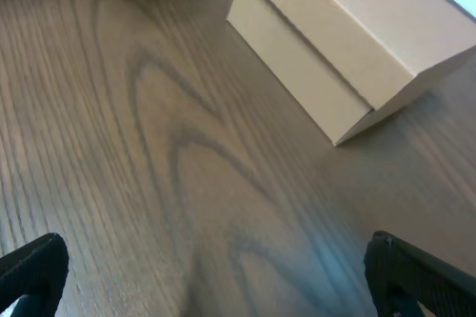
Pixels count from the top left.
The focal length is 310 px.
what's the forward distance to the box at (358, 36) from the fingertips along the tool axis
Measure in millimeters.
172 millimeters
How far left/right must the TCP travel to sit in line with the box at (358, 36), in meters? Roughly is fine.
Right by 0.11 meters
